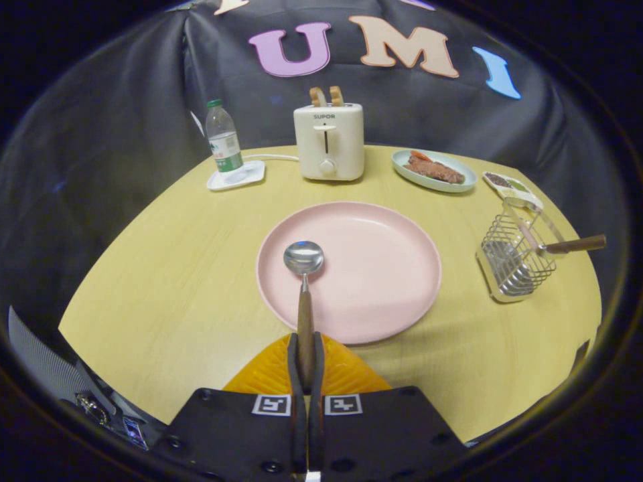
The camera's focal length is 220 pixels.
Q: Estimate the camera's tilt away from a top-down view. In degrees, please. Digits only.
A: 45
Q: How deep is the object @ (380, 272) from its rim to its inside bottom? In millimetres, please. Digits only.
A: 25
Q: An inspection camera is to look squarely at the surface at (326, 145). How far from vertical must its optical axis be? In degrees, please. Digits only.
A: 89
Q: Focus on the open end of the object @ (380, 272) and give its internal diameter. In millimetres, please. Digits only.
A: 201
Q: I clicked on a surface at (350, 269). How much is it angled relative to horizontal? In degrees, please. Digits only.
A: 1
